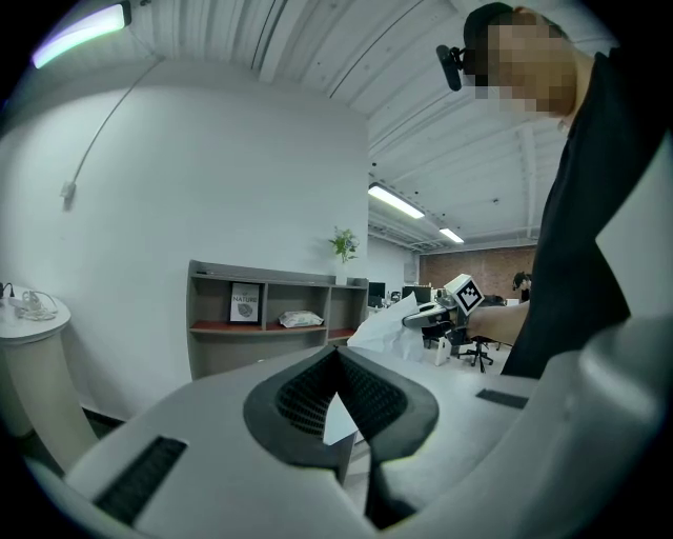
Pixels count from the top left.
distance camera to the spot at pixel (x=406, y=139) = 1.42 m
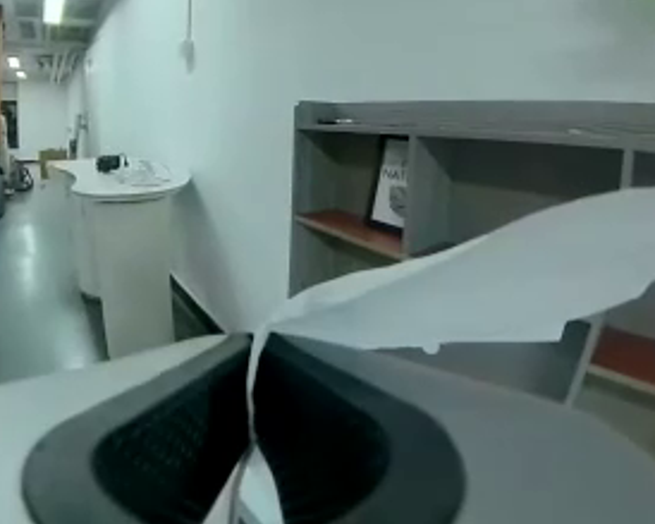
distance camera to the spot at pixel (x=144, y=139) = 2.00 m
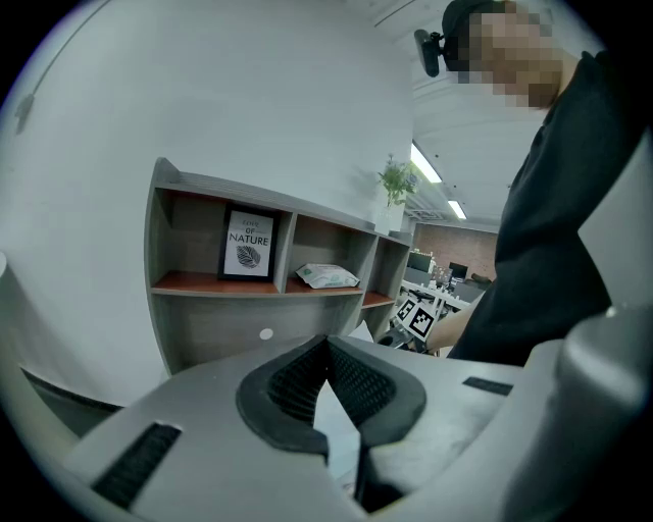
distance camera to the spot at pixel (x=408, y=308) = 0.34 m
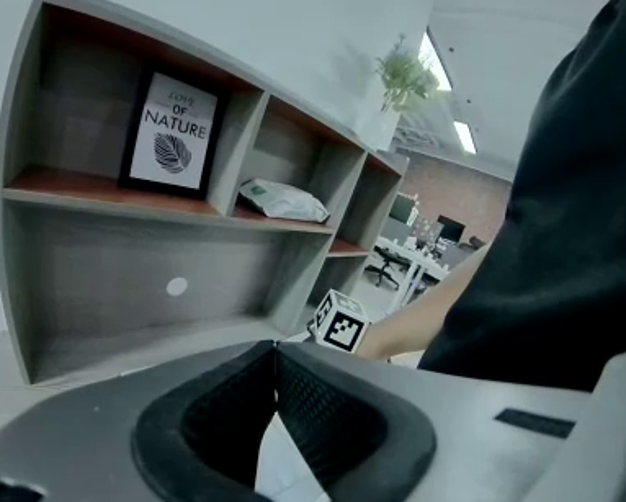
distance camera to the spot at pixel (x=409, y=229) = 2.83 m
